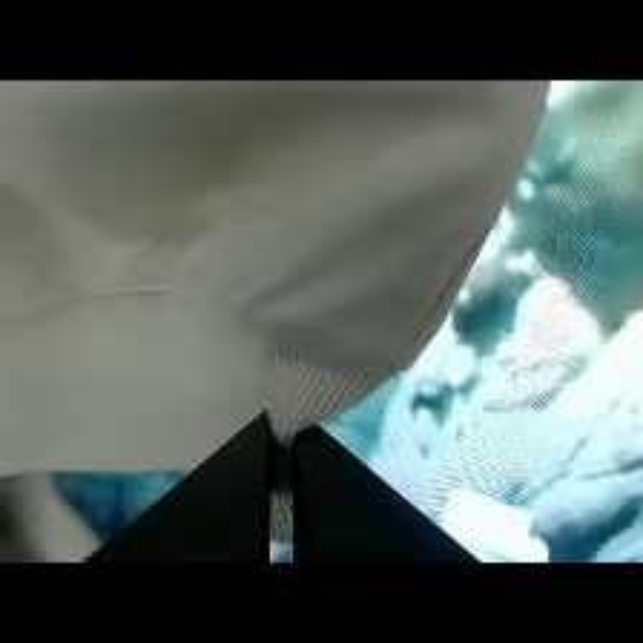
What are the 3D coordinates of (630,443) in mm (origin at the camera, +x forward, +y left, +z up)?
(160, -85, -21)

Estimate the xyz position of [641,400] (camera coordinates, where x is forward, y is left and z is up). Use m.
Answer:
(0.156, -0.086, -0.010)

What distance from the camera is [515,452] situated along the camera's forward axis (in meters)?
0.17

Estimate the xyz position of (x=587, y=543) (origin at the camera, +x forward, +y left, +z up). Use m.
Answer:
(0.173, -0.081, -0.049)

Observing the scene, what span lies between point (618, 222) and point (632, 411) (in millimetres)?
45

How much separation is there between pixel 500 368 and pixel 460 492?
0.126 ft

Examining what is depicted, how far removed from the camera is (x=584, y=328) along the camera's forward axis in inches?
6.17

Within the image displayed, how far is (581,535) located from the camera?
0.17 meters

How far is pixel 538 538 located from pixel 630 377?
52mm

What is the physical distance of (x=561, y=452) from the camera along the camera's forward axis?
169 millimetres

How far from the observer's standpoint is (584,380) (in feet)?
0.53

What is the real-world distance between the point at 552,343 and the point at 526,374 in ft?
0.03

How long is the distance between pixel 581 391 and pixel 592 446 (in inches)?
0.58

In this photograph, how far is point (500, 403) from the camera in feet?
0.56

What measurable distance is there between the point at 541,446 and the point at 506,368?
2.3 cm

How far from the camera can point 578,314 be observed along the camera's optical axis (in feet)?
0.51

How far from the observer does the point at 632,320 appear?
0.496 ft

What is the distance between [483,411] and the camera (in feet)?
0.57
